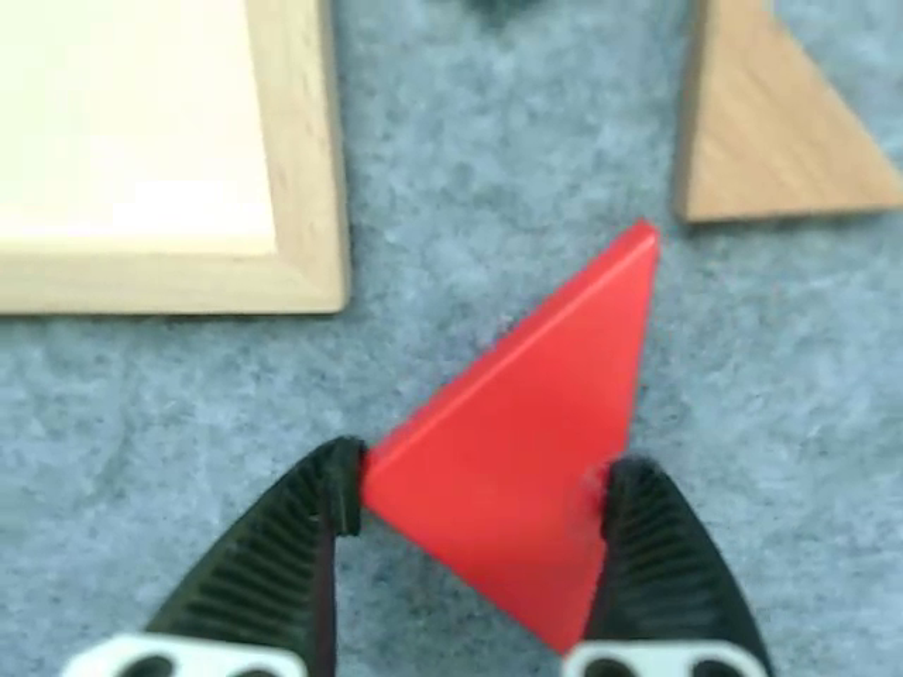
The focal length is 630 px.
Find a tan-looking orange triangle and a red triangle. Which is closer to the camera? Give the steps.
Tan-looking orange triangle: at (772, 144), depth ≈ 8.9 cm
Red triangle: at (490, 478), depth ≈ 11.2 cm
Depths: 8.9 < 11.2
Closer to the camera: tan-looking orange triangle
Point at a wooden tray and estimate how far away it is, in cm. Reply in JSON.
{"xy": [174, 184], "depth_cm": 9.7}
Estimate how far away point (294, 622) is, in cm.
8.0
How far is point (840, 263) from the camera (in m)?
0.106
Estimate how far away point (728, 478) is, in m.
0.125
